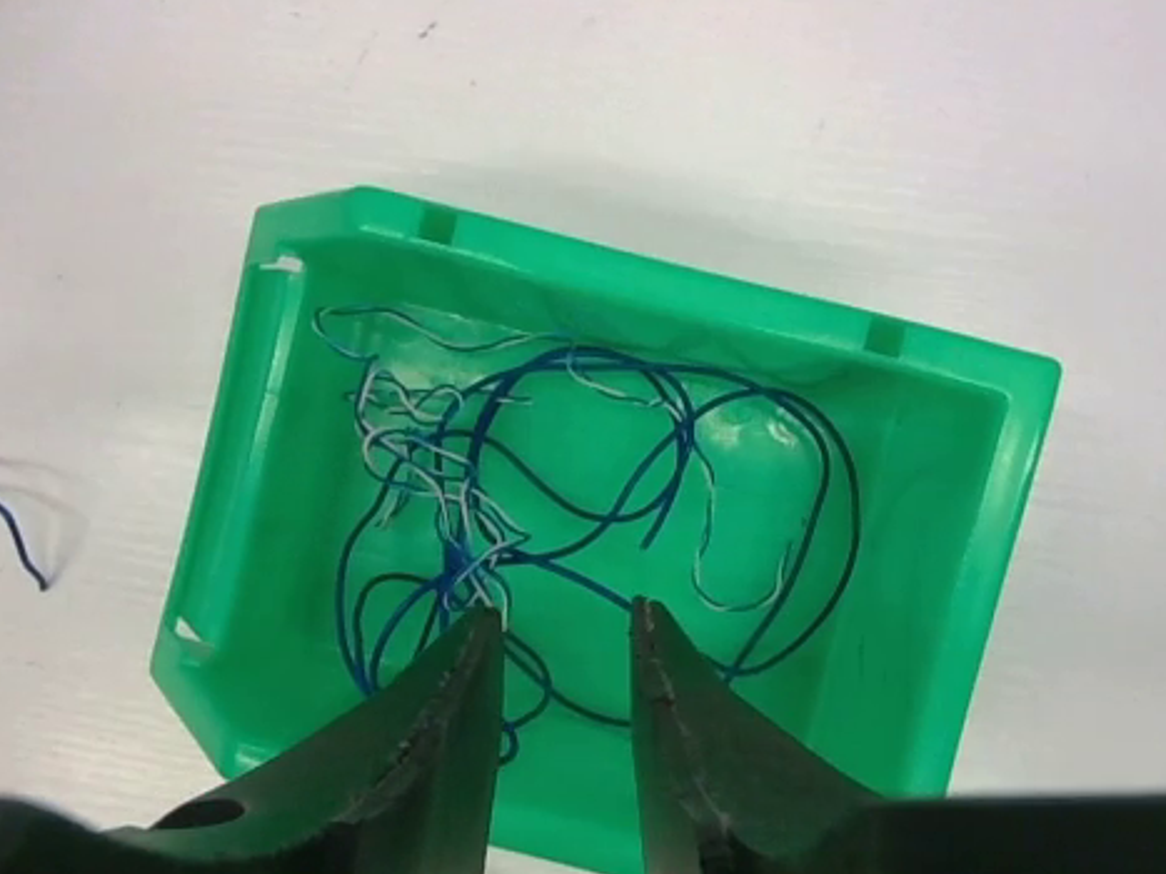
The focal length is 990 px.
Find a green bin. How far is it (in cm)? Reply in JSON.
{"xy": [970, 593], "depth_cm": 19.3}
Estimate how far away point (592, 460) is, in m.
0.267
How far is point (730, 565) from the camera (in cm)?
26.8
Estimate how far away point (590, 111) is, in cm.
26.8
